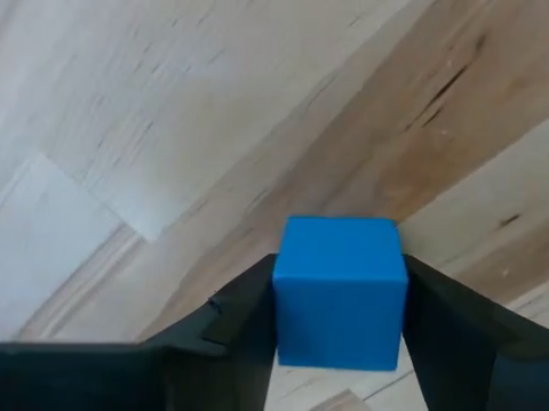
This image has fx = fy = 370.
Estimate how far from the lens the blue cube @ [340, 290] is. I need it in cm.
8.4 centimetres
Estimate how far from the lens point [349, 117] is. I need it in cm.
9.5 centimetres
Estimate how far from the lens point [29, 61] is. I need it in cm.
10.5 centimetres
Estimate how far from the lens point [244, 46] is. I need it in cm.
9.3 centimetres
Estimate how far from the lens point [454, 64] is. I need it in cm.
8.5 centimetres
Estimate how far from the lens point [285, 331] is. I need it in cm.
9.0 centimetres
